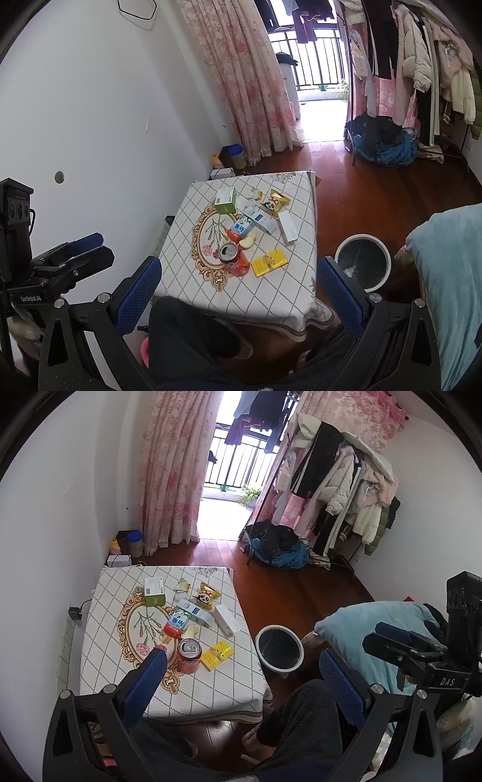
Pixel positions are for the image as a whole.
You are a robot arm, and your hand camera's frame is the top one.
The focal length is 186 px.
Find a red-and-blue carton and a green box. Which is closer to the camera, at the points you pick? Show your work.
Red-and-blue carton: pixel (239, 229), depth ≈ 60.0 cm
Green box: pixel (226, 199), depth ≈ 67.2 cm
Comparison: 60.0 < 67.2
Closer: red-and-blue carton
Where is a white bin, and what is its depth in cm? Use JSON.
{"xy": [363, 262], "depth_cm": 68.8}
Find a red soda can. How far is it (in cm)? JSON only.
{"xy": [234, 259], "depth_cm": 44.8}
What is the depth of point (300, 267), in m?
0.482
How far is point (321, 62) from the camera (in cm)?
194.6
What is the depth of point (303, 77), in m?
2.223
